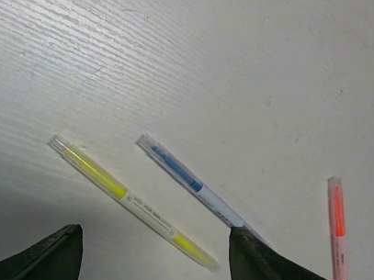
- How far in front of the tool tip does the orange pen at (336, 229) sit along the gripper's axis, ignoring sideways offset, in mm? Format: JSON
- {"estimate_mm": 95}
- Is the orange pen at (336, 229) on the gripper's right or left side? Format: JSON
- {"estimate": "right"}
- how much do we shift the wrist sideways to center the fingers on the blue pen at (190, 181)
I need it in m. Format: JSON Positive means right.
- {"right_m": 0.021}
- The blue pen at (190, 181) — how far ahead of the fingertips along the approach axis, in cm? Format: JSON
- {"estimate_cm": 8.1}
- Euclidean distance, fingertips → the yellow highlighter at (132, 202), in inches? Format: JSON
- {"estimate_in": 3.5}
